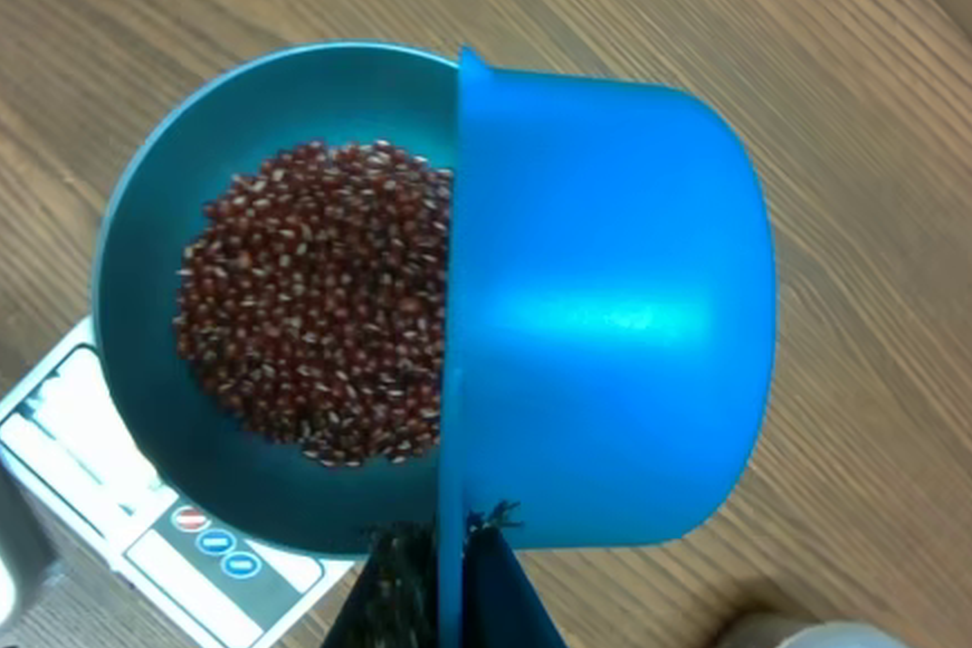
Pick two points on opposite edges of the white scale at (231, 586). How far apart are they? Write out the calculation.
Real size ≈ 15.2 cm
Edge pixels: (27, 377), (293, 622)
Size in the image = √((293 − 27)² + (622 − 377)²) = 362 px
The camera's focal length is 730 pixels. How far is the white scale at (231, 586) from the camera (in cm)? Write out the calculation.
Depth = focal length × real size ÷ size in the image = 730 × 15.2 ÷ 362 = 30.7 cm
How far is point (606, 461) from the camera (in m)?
0.100
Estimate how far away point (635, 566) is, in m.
0.351
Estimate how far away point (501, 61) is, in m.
0.348
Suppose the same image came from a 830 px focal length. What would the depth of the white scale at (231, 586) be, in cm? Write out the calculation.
Depth = focal length × real size ÷ size in the image = 830 × 15.2 ÷ 362 = 34.9 cm
